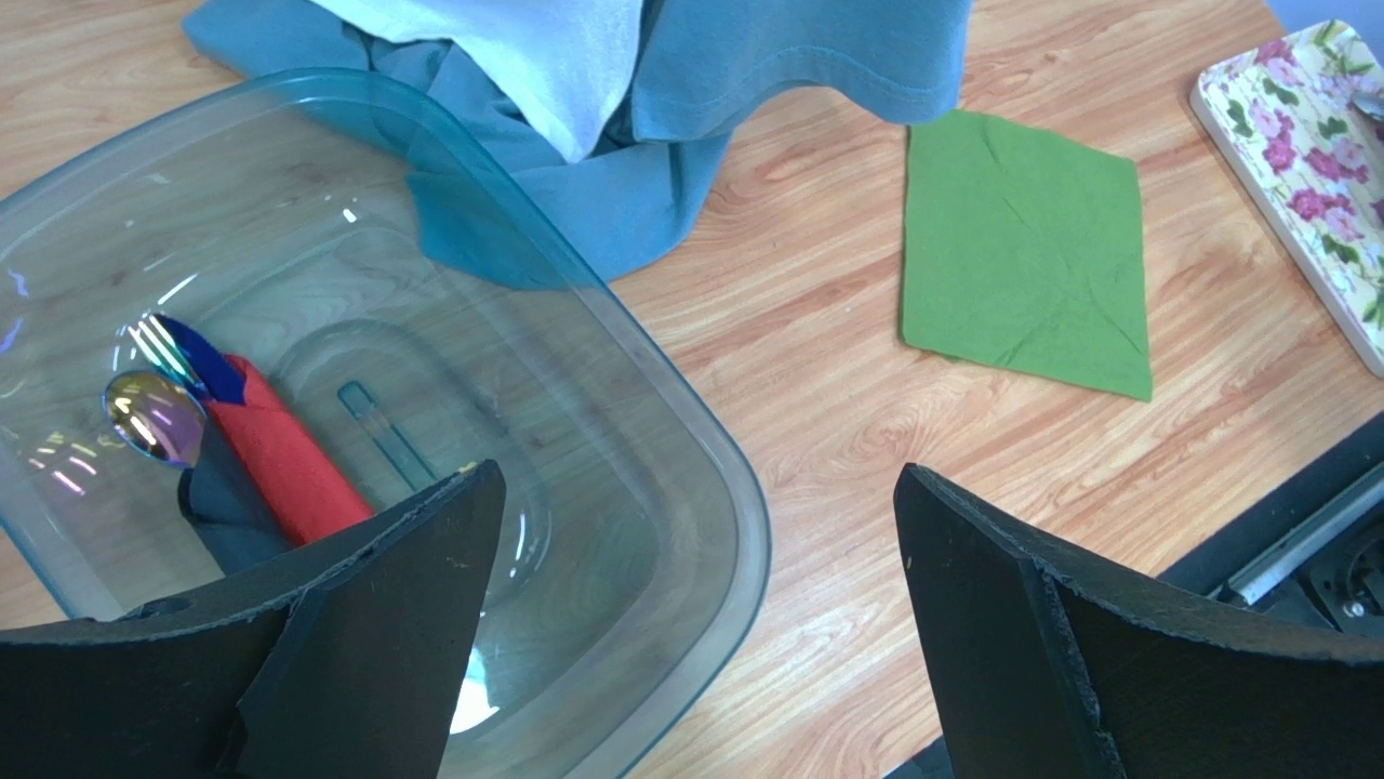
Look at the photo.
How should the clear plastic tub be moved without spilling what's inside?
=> Hold it by the rim on opposite sides and keep it level so the contents don't slide out.
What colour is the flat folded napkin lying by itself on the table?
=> The napkin is green.
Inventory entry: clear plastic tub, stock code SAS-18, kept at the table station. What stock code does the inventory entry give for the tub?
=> The stock code given is SAS-18.
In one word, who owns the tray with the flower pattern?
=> Unknown
